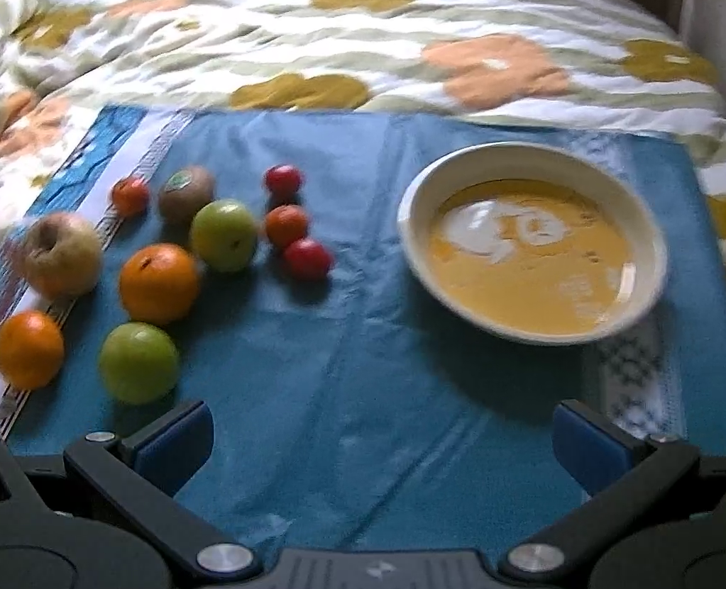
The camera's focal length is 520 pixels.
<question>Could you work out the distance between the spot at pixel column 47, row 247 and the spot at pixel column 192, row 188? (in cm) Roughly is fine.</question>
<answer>13 cm or so.</answer>
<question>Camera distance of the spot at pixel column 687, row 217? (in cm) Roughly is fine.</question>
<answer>40 cm, roughly.</answer>
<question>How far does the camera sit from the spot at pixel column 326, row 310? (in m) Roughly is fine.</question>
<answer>That's 0.38 m.</answer>
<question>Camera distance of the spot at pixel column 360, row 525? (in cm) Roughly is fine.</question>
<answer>Looks like 28 cm.</answer>
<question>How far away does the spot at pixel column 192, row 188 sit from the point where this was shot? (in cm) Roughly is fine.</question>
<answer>Maybe 42 cm.</answer>
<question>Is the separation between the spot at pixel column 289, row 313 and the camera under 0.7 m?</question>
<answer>Yes.</answer>
